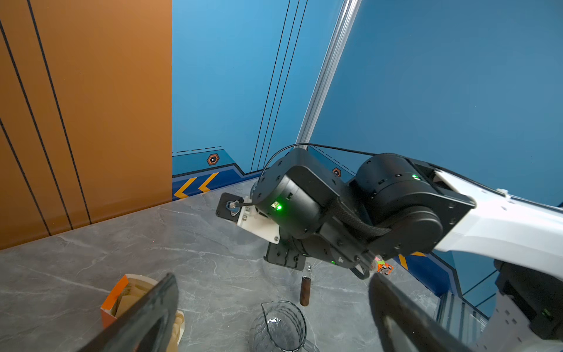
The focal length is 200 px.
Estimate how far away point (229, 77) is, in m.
0.58
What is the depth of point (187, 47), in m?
0.47
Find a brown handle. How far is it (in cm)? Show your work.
Pixel: (305, 281)
Opposite edges: (303, 306), (306, 277)
Size in pixels = sqrt((306 - 303)**2 + (306 - 277)**2) = 29 px
Actual size ~ 6.4 cm
Distance = focal length * actual size / size in pixels = 200 * 6.4 / 29 = 44.1 cm
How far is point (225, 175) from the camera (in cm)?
76.5
